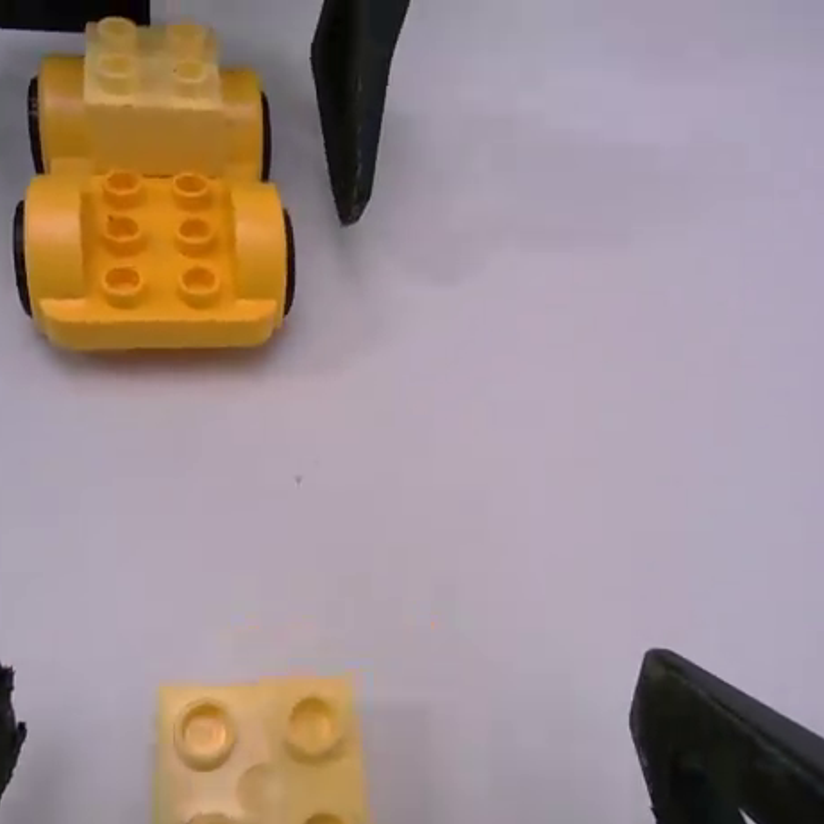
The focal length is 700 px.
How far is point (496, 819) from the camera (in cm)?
12.4
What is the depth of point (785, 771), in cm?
6.4
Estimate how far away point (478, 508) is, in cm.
15.9
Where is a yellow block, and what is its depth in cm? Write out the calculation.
Pixel: (260, 724)
Edge pixels: (154, 767), (363, 767)
Apparent span = 363 - 154 = 209 px
Physical span ≈ 3.1 cm
Distance from the camera = focal length * physical span / apparent span = 700 * 3.1 / 209 = 10.4 cm
